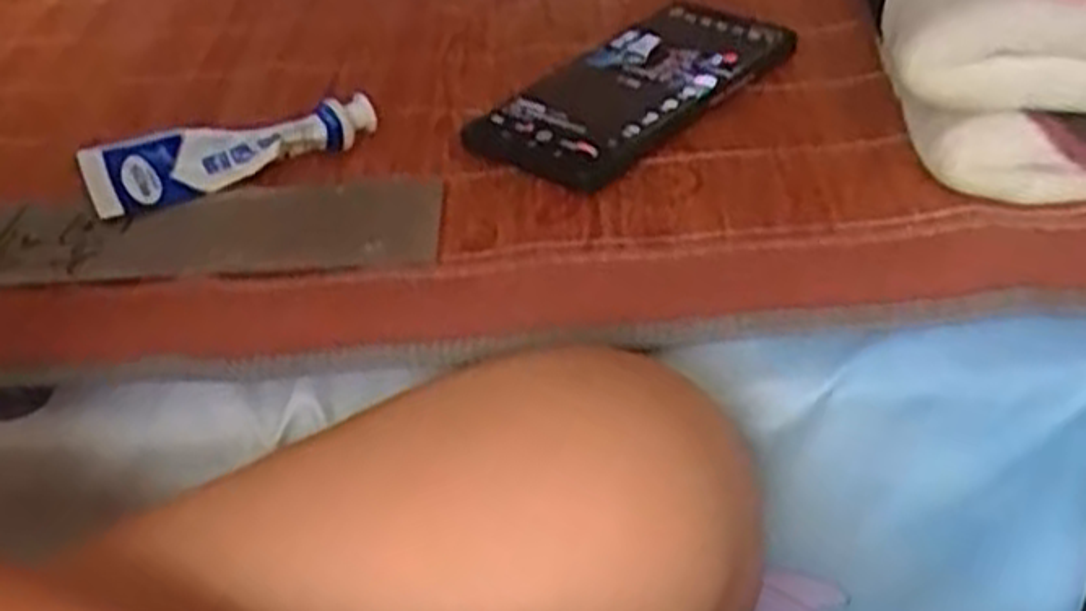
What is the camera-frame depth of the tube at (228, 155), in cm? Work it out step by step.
Edge pixels: (85, 187), (378, 121)
True span across the view ~ 13.3 cm
Apparent span = sqrt((378 - 85)**2 + (187 - 121)**2) = 300 px
Focal length ~ 1160 px
Depth = focal length * true span / apparent span = 1160 * 13.3 / 300 = 51.4 cm
